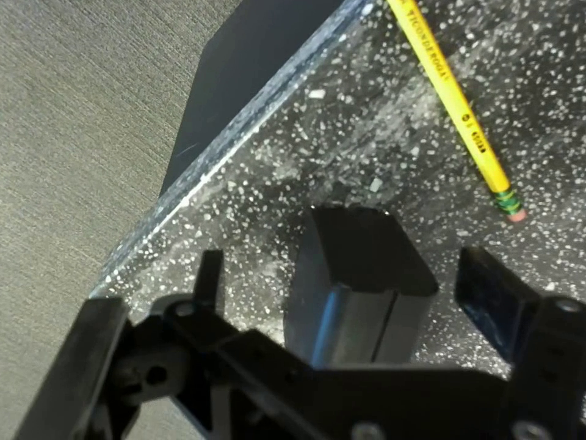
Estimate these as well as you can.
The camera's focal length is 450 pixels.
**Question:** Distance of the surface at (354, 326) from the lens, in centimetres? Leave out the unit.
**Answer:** 14.9

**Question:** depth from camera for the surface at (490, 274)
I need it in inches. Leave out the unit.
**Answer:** 5.7

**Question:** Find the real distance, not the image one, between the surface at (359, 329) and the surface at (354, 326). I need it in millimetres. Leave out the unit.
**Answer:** 2

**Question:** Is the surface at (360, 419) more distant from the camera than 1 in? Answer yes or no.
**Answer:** Yes.

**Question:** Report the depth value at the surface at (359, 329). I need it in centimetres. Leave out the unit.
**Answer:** 15.0

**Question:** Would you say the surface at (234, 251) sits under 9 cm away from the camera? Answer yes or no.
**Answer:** No.

